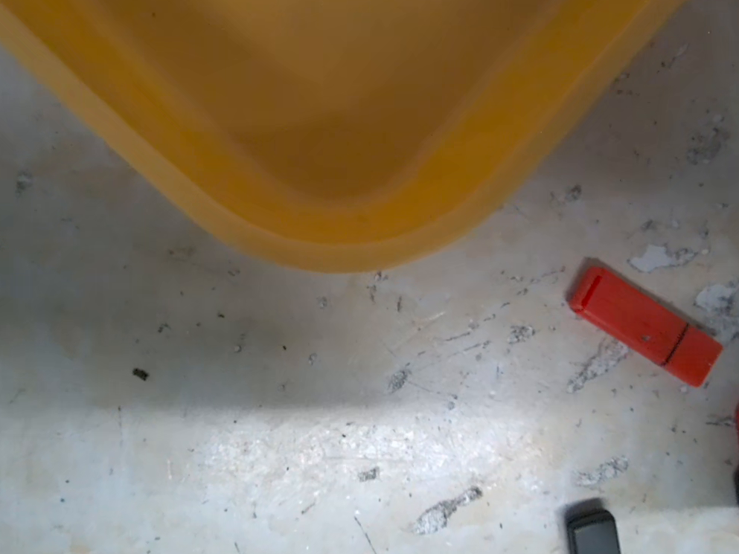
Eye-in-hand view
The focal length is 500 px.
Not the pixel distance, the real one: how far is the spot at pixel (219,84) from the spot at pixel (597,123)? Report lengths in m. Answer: Approximately 0.13 metres
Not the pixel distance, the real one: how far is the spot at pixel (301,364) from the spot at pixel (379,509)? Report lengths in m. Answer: Approximately 0.06 metres
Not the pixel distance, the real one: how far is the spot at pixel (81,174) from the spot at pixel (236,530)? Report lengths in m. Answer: Approximately 0.13 metres
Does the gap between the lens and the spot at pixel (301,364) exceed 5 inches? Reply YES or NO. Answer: YES
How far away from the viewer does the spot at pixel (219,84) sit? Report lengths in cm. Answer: Approximately 16 centimetres
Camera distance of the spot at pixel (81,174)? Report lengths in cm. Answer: Approximately 17 centimetres
